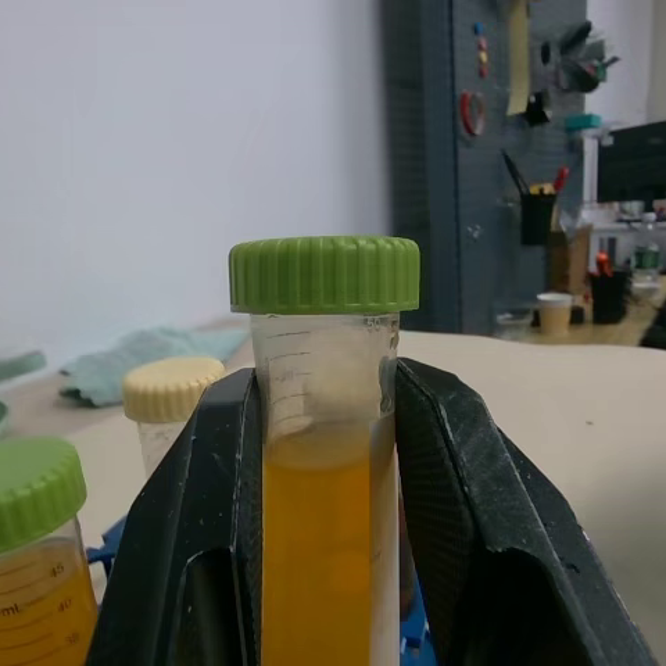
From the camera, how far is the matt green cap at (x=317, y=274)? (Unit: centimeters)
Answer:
7.8 cm or so.
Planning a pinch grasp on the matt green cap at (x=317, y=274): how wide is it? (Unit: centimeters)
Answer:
About 1.1 cm across.
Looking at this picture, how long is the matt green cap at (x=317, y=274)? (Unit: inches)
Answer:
It's about 1.2 in long.
